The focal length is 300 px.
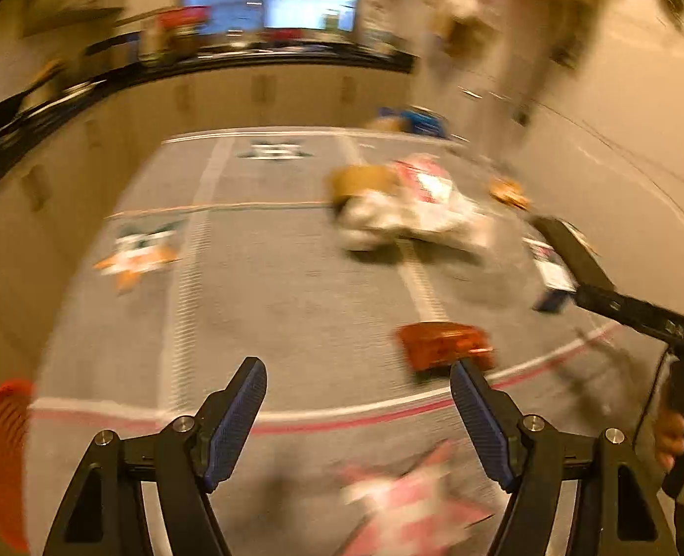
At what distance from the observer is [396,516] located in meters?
0.135

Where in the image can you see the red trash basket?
[0, 456]

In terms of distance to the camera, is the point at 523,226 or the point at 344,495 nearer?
the point at 344,495

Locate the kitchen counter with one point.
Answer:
[114,81]

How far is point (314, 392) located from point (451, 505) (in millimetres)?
118

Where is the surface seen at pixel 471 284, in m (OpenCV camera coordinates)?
(0.128, 0.007, 0.281)

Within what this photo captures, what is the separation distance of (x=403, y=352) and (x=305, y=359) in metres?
0.073

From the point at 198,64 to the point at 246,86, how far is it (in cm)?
27.1

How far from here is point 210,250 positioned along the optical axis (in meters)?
0.273

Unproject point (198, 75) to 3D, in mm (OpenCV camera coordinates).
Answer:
(-672, -923, 1051)

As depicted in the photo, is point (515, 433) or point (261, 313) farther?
point (261, 313)

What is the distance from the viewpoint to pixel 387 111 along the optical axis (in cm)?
101.8

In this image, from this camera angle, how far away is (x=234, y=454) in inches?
3.06

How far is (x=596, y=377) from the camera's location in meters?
0.209

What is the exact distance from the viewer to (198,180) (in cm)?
36.5

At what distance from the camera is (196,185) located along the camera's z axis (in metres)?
0.355

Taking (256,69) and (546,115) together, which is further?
(256,69)

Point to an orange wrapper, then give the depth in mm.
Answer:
(440, 345), 197 mm

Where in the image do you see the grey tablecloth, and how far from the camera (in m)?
[287,298], 0.245 m

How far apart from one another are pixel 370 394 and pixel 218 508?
0.126m

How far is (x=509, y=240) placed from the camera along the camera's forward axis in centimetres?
34.8
